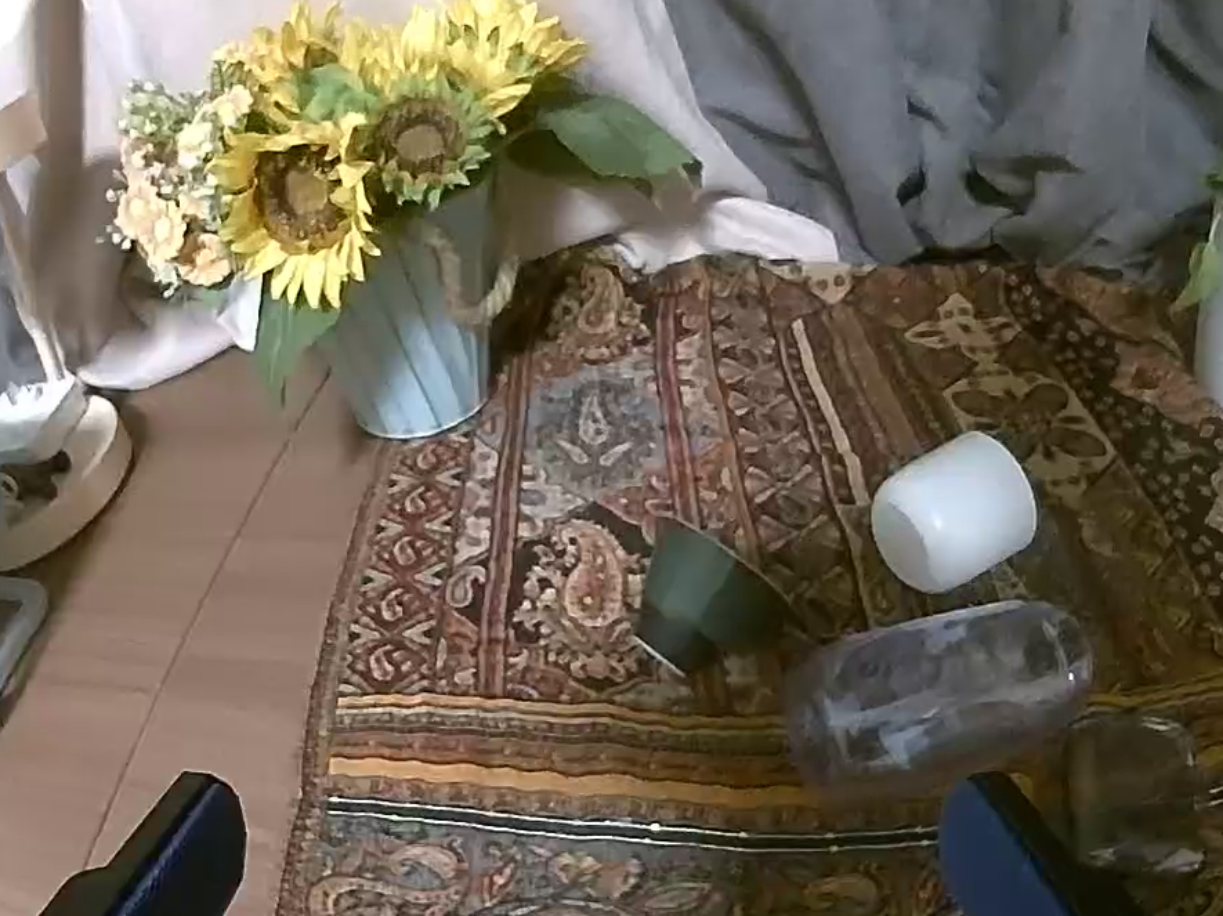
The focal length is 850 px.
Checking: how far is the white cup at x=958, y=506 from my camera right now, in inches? 14.8
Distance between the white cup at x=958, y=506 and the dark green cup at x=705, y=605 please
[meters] 0.134
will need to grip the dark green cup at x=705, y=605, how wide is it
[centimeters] 5.8
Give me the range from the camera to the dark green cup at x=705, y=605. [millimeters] 361
